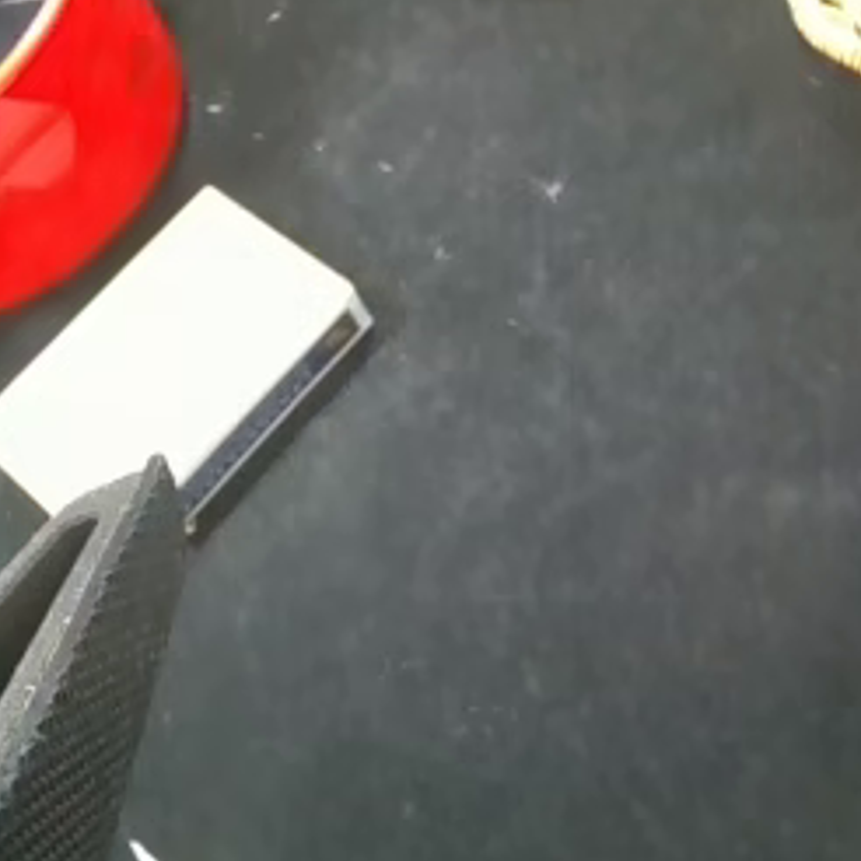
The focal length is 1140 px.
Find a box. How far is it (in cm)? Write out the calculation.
Location: (173, 351)
Edge pixels: (49, 511), (302, 250)
Size in the image = sqrt((302 - 49)^2 + (511 - 250)^2) = 363 px
True size ≈ 9.6 cm
Distance from the camera = focal length * true size / size in the image = 1140 * 9.6 / 363 = 30.1 cm
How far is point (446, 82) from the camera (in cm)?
33.6
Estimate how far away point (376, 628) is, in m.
0.280
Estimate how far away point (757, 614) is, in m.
0.261
